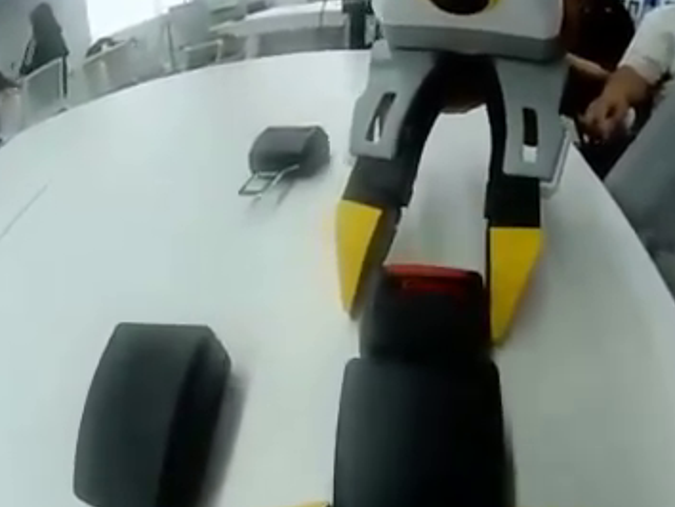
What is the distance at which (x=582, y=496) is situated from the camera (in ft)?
0.337

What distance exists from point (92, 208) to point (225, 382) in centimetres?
24.2

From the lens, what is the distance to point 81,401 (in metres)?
0.156

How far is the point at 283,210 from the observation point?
10.01 inches

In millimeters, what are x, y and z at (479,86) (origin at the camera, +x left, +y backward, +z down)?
(-70, -193, -91)

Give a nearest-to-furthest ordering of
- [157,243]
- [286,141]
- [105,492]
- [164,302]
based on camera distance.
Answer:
1. [105,492]
2. [164,302]
3. [157,243]
4. [286,141]

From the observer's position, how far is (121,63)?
11.782 ft

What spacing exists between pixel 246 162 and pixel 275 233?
0.363 ft

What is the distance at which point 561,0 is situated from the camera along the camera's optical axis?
12.4cm

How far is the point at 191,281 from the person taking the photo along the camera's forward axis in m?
0.211

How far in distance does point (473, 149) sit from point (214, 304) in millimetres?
232

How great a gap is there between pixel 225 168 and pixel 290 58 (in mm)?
482

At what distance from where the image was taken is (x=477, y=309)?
143mm

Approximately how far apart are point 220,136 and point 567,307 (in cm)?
33.9

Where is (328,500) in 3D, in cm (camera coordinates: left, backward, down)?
(0.6, -11.7, 8.1)

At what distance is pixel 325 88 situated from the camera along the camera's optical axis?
0.482 meters

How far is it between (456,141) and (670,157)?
0.175m

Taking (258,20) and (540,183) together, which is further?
(258,20)

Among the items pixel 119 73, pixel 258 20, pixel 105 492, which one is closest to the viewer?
pixel 105 492

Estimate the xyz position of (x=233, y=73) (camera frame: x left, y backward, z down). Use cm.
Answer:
(19.1, -65.0, -32.0)

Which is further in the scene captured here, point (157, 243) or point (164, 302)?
point (157, 243)

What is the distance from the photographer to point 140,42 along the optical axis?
3597 mm

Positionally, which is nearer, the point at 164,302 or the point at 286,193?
the point at 164,302
